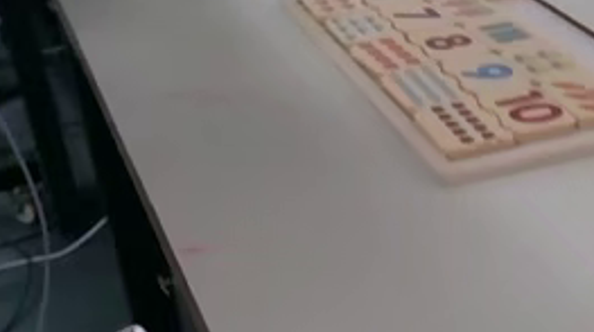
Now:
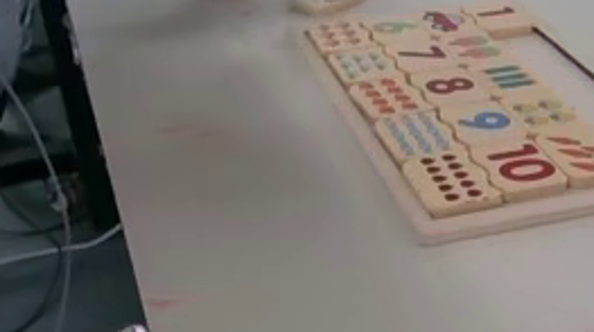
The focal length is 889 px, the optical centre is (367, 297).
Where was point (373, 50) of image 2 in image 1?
[368, 14]
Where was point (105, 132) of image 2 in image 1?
[111, 99]
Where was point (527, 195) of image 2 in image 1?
[539, 135]
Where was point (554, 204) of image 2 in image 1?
[566, 143]
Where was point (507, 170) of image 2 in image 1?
[516, 114]
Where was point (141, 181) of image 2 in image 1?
[155, 142]
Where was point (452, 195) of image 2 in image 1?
[467, 138]
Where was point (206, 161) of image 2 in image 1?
[217, 121]
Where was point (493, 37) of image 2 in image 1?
out of view
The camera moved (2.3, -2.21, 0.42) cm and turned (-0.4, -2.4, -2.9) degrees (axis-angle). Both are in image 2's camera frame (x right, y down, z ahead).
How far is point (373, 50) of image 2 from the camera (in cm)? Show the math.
Match in image 1: (368, 14)
Lens distortion: small
Corrected for the turn = (368, 14) rotated by (0.4, 2.4, 2.9) degrees = (420, 8)
Shift in x = 420 − 373 = 47 px
Pixels from centre = 420 − 367 = 53 px
Depth = (focal length × move right − pixels from centre × move ahead) ÷ shift = (889 × 2.3 − 53 × 0.42) ÷ 47 = (2044.7 − 22.26) ÷ 47 = 2022.44 ÷ 47 = 43.0 cm
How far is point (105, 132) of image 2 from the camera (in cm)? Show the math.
Match in image 1: (111, 99)
Lens distortion: small
Corrected for the turn = (111, 99) rotated by (0.4, 2.4, 2.9) degrees = (161, 83)
Shift in x = 161 − 105 = 56 px
Pixels from centre = 161 − 367 = -206 px
Depth = (focal length × move right − pixels from centre × move ahead) ÷ shift = (889 × 2.3 − (-206) × 0.42) ÷ 56 = (2044.7 − (-86.52)) ÷ 56 = 2131.22 ÷ 56 = 38.1 cm
